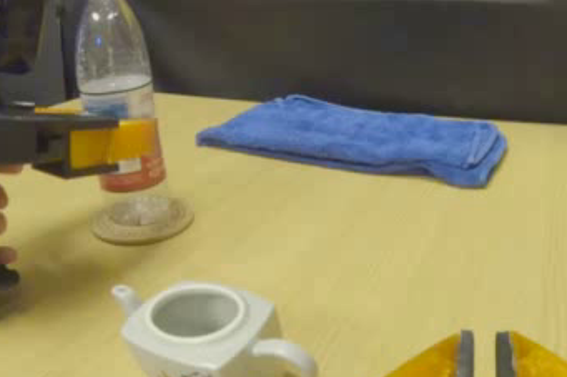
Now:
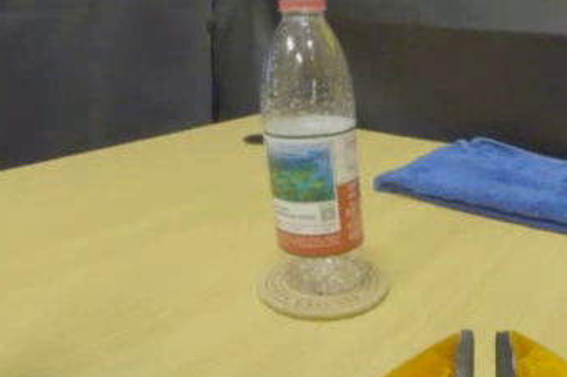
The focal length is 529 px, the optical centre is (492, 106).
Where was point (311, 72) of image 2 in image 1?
[111, 40]
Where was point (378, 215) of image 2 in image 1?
[193, 163]
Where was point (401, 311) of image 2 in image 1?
[199, 237]
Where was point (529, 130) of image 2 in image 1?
[335, 88]
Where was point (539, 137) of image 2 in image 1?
[344, 93]
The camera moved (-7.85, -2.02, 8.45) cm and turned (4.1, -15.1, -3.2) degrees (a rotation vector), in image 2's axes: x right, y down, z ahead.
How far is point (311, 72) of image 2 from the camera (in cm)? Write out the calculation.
Same point in image 1: (111, 40)
Lens distortion: too large to triangulate
Depth by eye: about 29.5 cm
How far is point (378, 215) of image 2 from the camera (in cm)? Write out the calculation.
Same point in image 1: (193, 163)
Lens distortion: too large to triangulate
Depth by eye: about 49.5 cm
